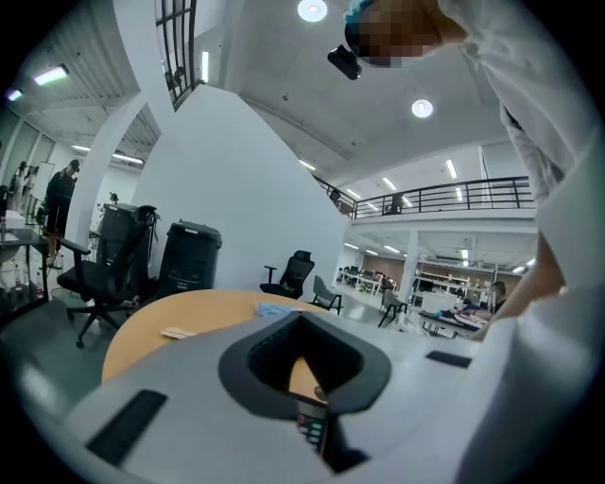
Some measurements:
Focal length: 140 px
The range from the camera to the spot at (330, 248) is 3.18 m.
The range from the camera to the spot at (209, 190) is 1.82 m.
The range from the camera to the spot at (182, 237) is 1.16 m.
